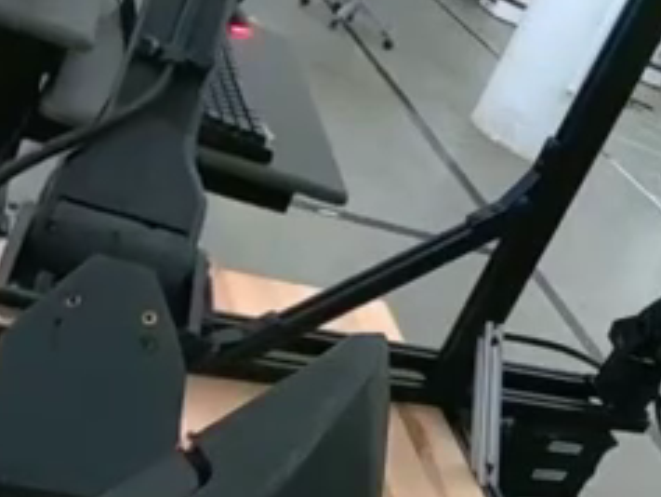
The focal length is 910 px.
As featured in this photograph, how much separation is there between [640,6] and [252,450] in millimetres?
715

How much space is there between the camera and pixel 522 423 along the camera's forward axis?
935mm

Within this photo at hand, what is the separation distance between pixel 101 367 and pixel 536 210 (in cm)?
56.8

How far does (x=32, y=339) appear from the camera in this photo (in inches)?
11.64

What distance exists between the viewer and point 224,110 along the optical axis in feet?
3.55

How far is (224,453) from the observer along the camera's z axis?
77 mm

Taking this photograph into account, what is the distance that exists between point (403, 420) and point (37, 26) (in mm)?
520

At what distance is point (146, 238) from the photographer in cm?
37.3

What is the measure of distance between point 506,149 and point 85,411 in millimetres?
4327

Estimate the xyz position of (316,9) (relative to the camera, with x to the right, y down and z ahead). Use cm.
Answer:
(-6.3, -135.7, 518.5)

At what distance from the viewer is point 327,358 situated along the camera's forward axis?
99mm

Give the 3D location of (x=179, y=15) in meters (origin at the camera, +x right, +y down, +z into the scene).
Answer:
(-0.068, -0.108, 0.434)

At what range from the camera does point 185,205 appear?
395 mm

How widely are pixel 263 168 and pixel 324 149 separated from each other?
0.16 meters

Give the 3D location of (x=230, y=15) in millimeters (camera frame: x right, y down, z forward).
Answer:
(-46, -112, 446)

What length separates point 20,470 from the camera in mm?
279

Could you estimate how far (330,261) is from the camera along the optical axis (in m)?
2.81
